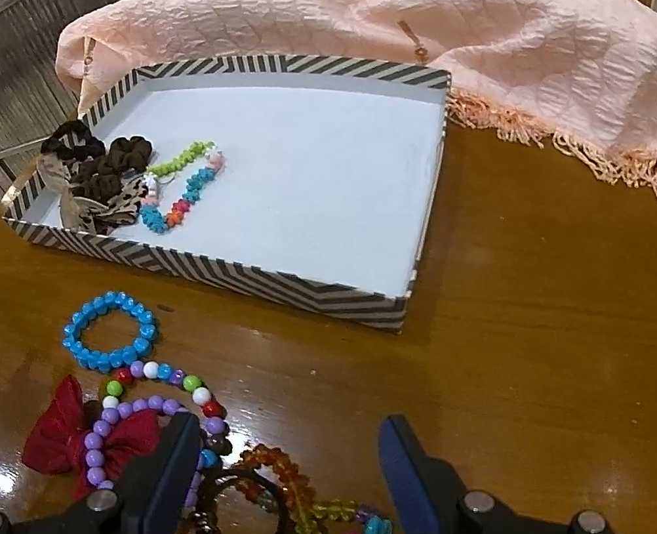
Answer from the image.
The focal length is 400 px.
what is distance of point x=219, y=358 to the camera
Answer:
20.7 cm.
What's the camera depth reading for point x=506, y=385?
Answer:
18.5 cm.
Point x=345, y=466 is how far from the camera?
Answer:
16.9 cm.
Distance between point x=542, y=69 and point x=378, y=473 please
Answer:
34.1 cm.
